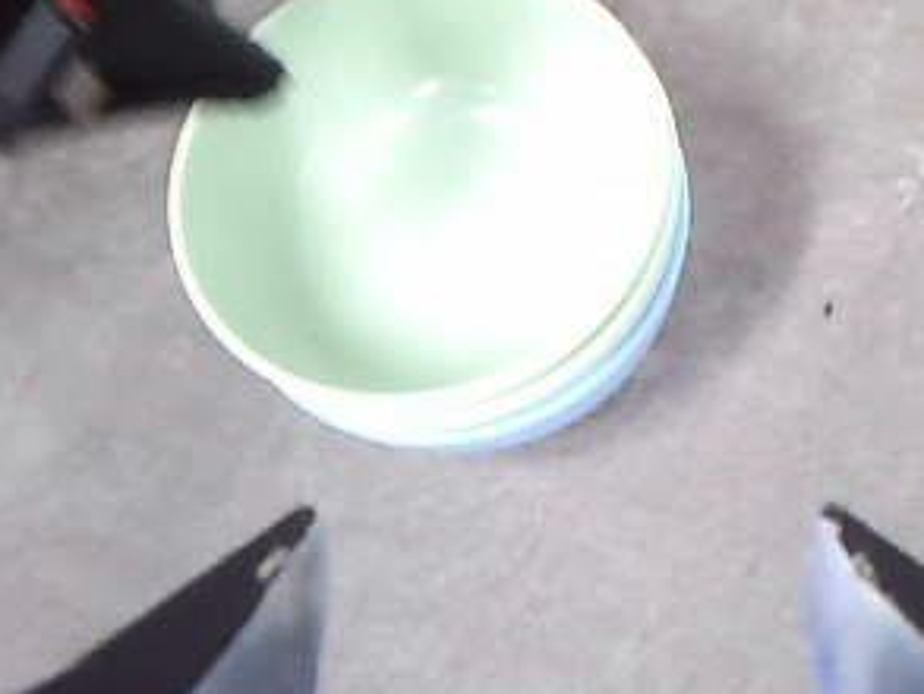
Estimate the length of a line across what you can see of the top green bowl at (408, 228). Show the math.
True size ≈ 13.5 cm
Opposite edges: (185, 134), (663, 220)
Apparent size = √((663 - 185)² + (220 - 134)²) = 486 px
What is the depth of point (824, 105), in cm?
45.4
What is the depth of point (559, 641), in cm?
40.1
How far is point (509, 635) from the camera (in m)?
0.404
